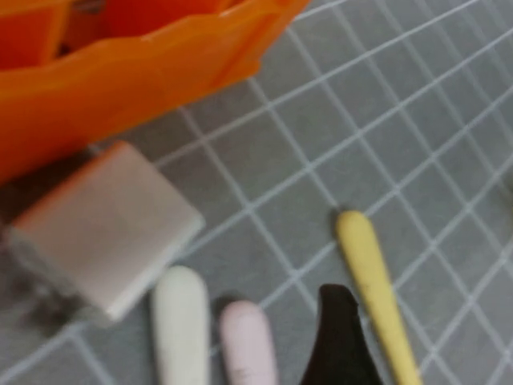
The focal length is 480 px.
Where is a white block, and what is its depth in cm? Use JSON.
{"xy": [105, 228], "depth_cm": 16.7}
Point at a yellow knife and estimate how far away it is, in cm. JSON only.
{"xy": [373, 273], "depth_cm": 27.8}
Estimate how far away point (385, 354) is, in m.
0.268
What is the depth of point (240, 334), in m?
0.228
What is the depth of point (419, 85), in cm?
36.9
